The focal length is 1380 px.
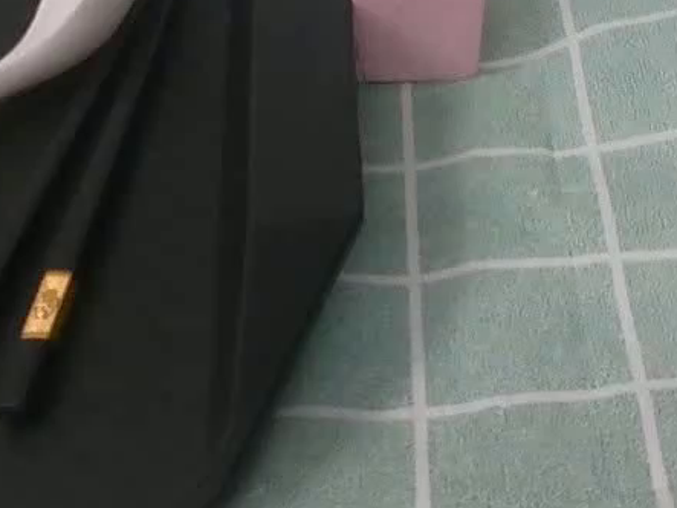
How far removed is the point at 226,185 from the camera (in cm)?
34.0

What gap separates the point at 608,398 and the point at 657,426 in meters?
0.012

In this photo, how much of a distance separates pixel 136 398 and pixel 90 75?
0.360 feet

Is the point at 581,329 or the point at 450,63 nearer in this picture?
the point at 581,329

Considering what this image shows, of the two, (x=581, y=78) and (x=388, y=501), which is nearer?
(x=388, y=501)

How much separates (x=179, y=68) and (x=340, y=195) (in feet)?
0.318

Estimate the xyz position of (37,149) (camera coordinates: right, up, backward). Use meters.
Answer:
(-0.076, 0.027, -0.357)

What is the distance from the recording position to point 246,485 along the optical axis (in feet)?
0.918

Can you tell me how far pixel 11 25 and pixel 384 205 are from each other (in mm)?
134

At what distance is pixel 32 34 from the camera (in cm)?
37.4

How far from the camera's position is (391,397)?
0.956 ft

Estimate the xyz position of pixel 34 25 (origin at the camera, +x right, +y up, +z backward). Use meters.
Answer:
(-0.082, 0.062, -0.378)

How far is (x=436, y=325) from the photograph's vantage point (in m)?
0.303

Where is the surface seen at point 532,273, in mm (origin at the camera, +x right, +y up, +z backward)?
(44, -4, -309)

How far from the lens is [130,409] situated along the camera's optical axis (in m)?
0.297

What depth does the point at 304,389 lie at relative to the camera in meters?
0.296

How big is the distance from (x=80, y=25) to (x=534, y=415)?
0.168 m

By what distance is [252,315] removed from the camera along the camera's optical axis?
28.8 cm

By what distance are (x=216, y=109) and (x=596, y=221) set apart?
106 mm

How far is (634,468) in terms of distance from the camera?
0.271 m

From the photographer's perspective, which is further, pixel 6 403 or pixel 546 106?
pixel 546 106
